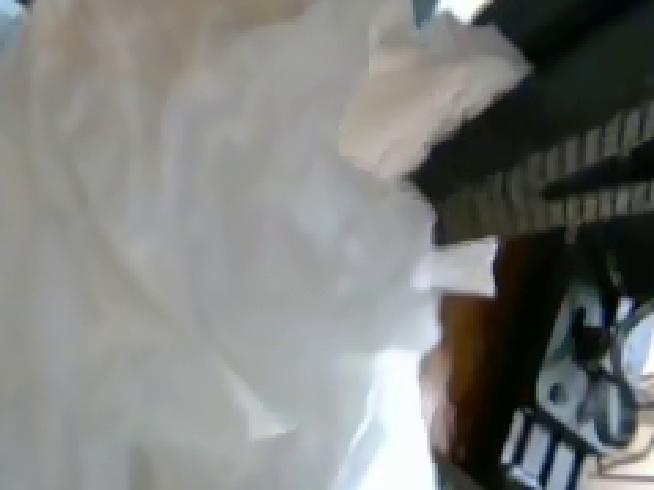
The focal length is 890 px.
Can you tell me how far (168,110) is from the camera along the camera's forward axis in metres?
0.08

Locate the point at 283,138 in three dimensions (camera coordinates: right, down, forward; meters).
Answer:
(-0.004, -0.009, 0.075)

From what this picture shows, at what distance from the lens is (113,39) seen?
0.08 m

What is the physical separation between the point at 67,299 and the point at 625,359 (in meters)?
0.39

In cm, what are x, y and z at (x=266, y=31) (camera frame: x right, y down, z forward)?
(-0.5, -1.9, 7.7)

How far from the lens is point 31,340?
3.16 inches

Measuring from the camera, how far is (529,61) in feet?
0.29

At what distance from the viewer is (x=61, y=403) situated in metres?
0.08

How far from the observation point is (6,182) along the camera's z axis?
8.5 cm

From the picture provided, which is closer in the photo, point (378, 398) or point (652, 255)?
point (378, 398)

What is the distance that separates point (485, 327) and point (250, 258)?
36.8 centimetres

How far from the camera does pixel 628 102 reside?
0.08 meters

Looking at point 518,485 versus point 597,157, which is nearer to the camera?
point 597,157

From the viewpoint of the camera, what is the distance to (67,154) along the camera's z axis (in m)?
0.08

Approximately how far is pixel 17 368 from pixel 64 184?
1.8 cm

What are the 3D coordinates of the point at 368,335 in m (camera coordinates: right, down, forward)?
(0.003, 0.007, 0.072)

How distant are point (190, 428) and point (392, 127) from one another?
0.112 ft

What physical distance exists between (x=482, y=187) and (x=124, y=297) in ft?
0.12

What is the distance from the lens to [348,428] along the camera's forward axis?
0.236 feet

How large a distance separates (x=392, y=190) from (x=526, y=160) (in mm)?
20

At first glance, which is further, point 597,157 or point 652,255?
point 652,255
